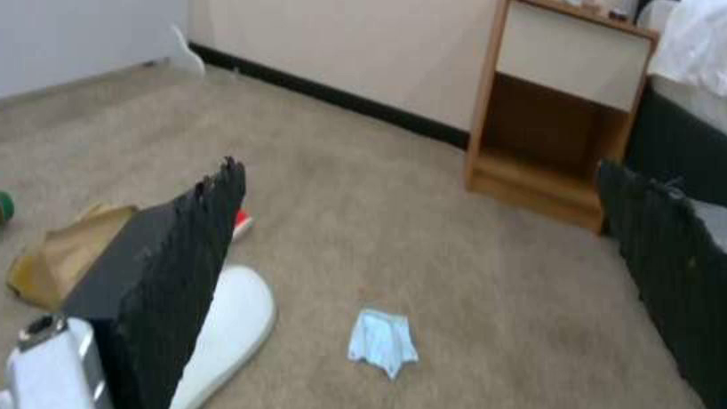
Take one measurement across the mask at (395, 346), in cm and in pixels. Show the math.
Actual span ≈ 11.2 cm
Edge pixels: (353, 328), (418, 356)
Apparent span = √((418 - 353)² + (356 - 328)²) = 71 px
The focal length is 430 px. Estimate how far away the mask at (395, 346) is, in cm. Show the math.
Depth = focal length × actual span / apparent span = 430 × 11.2 / 71 = 67.8 cm
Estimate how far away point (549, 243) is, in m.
1.13
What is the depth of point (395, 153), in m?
1.38
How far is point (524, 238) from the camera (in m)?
1.11
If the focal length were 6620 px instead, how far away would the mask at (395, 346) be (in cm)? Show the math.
Depth = focal length × actual span / apparent span = 6620 × 11.2 / 71 = 1044.3 cm
